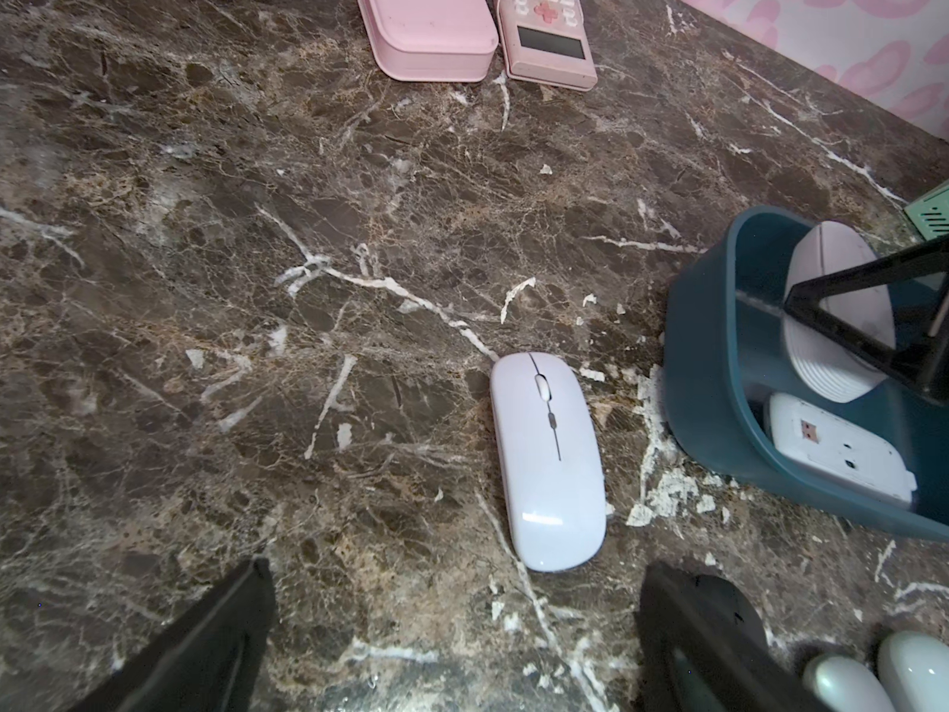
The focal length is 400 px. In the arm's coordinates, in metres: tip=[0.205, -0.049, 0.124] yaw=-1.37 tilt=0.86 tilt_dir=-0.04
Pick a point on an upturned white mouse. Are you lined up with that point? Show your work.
Upturned white mouse: at (840, 454)
Spot straight below the gripper: (390, 546)
Error right in the picture: about 0.279 m
Error up in the picture: about 0.047 m
Picture right, in the arm's axes = (cos(yaw), sin(yaw)) = (cos(-1.37), sin(-1.37)) = (0.199, -0.980)
Picture up, in the arm's axes = (-sin(yaw), cos(yaw)) = (0.980, 0.199)
Move = error right * picture right + error up * picture up = 0.279 * (0.199, -0.980) + 0.047 * (0.980, 0.199) = (0.102, -0.264) m
Target = tip + move = (0.205, -0.049) + (0.102, -0.264) = (0.307, -0.313) m
Length of the move = sqrt(0.102^2 + (-0.264)^2) = 0.283 m
Lined up (within 0.02 m)? 0.283 >= 0.02, so no
